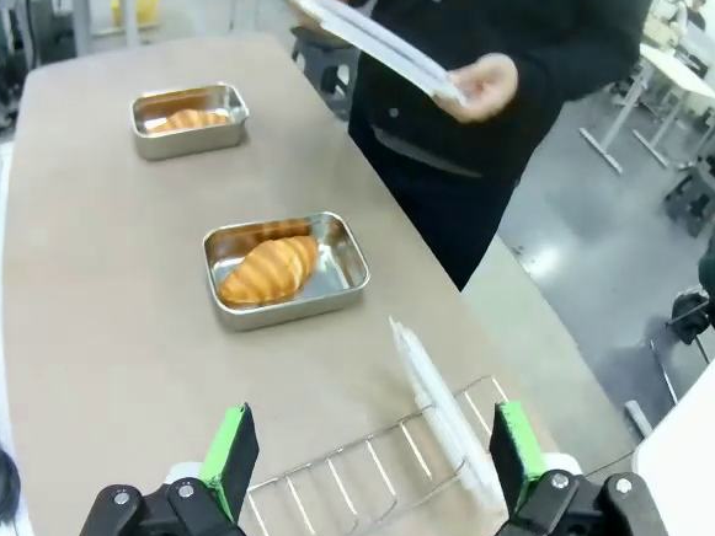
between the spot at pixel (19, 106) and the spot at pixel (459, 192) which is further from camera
The spot at pixel (19, 106).
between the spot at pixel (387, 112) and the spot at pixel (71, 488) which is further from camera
The spot at pixel (387, 112).
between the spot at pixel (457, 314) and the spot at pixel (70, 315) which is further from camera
The spot at pixel (457, 314).
